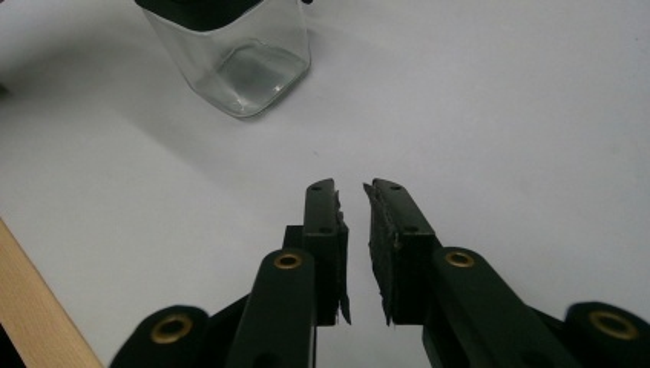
point x=394, y=293 depth (millimeters): 74
proximity winner the jar seen at x=236, y=59 vs point x=541, y=246: point x=541, y=246
more distant of point x=543, y=98 / point x=454, y=25: point x=454, y=25
the jar seen at x=236, y=59 to point x=394, y=293 dist (millimeters): 164
point x=597, y=83 depth value (millimeters): 198
depth of point x=425, y=284 (millimeters): 73
